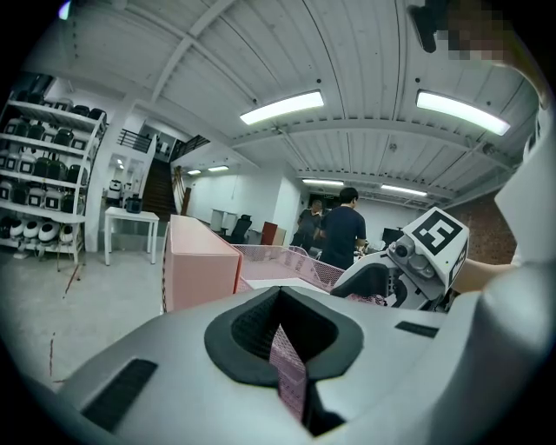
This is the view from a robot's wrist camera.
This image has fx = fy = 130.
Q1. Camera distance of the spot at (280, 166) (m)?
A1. 3.65 metres

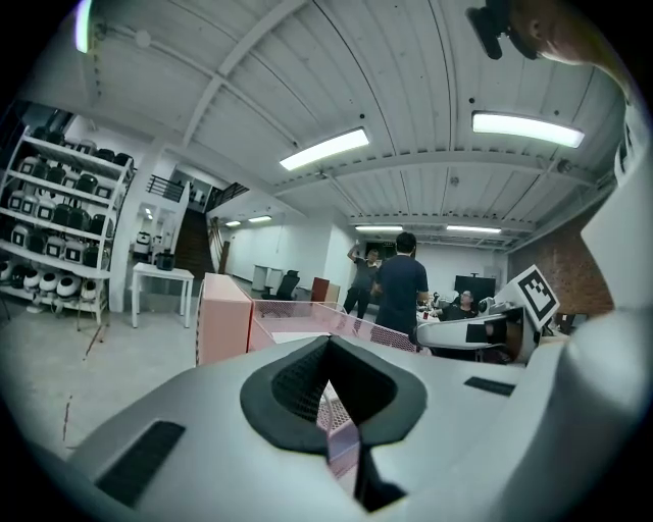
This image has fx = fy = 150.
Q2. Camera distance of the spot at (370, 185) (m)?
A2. 2.68 metres

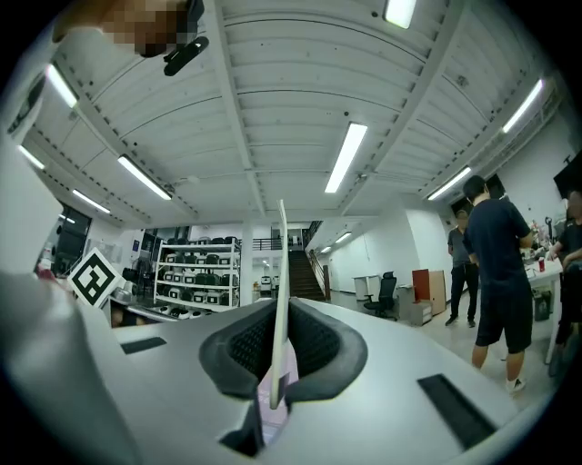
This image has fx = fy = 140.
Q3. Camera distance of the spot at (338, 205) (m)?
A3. 3.44 metres

